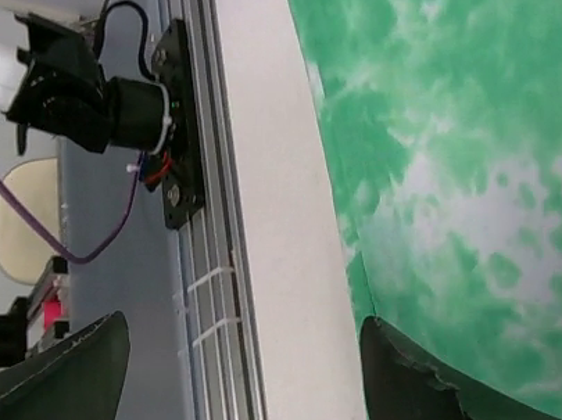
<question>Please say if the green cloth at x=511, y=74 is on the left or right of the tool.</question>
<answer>The green cloth at x=511, y=74? right.</answer>
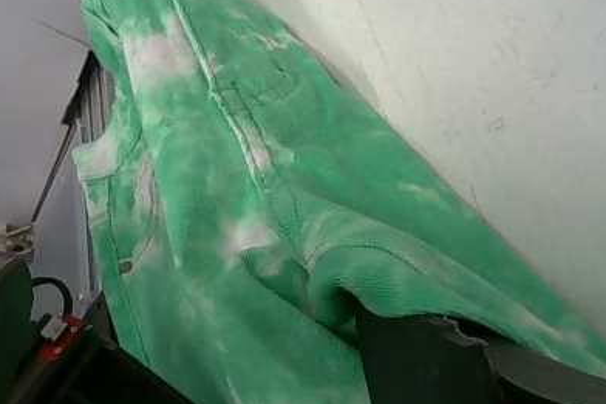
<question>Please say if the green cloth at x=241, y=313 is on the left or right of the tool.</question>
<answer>The green cloth at x=241, y=313? right.</answer>
